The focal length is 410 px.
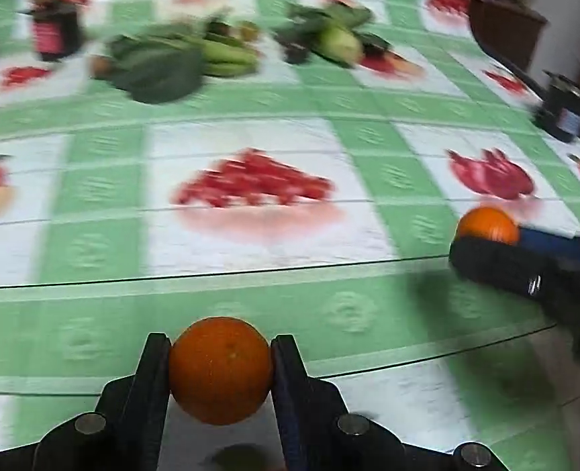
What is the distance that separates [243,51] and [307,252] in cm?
21.9

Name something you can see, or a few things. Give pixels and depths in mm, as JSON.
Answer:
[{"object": "vegetables", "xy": [183, 59], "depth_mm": 316}, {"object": "orange", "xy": [219, 372], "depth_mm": 100}, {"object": "counter", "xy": [103, 295], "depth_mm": 182}, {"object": "worktop", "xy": [103, 248], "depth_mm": 201}, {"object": "dark jar", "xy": [54, 25], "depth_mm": 336}]

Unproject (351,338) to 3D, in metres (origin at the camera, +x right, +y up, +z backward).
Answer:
(0.029, -0.047, -0.188)

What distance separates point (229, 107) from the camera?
0.315 m

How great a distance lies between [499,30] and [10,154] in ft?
5.422

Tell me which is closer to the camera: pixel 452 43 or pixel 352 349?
pixel 352 349

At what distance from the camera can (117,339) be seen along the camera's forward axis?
168 mm

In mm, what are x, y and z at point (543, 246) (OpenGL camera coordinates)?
(111, -4, -155)

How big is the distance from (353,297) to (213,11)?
45.3 cm

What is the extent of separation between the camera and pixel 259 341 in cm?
11.0

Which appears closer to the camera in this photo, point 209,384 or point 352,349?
point 209,384

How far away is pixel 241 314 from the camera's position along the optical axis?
0.617ft

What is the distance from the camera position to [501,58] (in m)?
0.539

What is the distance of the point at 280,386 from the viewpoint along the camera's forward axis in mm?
99

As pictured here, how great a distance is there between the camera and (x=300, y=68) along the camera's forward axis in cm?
38.7

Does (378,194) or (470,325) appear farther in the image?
(378,194)

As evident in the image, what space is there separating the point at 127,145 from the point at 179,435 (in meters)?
0.200

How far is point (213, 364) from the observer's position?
10.1cm
